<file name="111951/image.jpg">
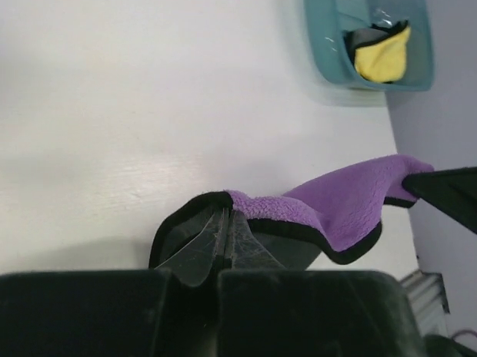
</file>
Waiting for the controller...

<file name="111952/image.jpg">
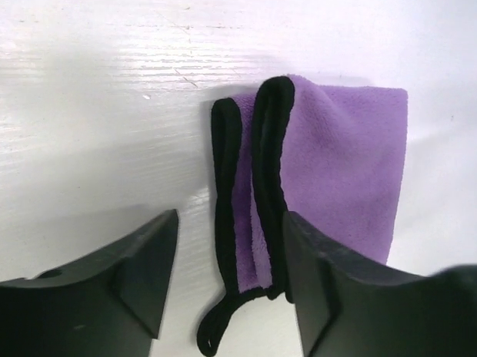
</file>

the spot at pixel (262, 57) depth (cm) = 17.5
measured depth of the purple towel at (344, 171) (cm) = 19.1
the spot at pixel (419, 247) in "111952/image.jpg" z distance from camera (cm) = 31.8
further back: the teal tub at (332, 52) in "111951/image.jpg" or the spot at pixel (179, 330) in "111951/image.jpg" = teal tub at (332, 52) in "111951/image.jpg"
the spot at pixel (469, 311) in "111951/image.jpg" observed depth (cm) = 62.1
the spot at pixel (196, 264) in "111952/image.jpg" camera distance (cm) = 18.4
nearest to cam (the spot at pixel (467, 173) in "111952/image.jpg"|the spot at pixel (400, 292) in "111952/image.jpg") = spot at pixel (400, 292) in "111952/image.jpg"
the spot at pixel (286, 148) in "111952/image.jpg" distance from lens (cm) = 16.7
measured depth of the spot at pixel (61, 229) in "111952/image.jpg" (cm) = 14.2
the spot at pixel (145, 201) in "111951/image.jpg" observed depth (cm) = 30.9
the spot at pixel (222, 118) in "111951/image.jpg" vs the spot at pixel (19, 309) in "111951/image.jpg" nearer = spot at pixel (19, 309) in "111951/image.jpg"
